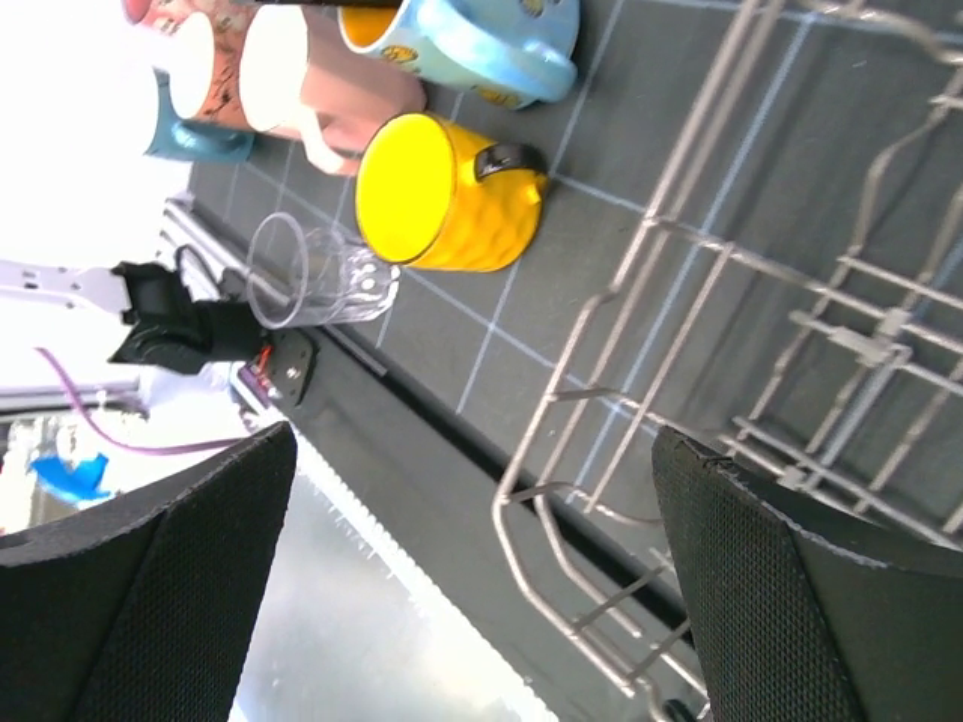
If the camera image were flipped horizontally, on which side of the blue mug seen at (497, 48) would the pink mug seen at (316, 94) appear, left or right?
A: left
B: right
B

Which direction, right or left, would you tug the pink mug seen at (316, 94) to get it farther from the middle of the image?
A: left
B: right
A

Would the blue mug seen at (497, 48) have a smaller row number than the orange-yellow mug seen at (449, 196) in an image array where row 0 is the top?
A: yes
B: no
A

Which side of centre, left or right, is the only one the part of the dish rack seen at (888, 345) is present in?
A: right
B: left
A

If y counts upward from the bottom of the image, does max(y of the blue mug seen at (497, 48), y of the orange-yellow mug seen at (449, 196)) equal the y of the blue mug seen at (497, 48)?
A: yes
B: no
A

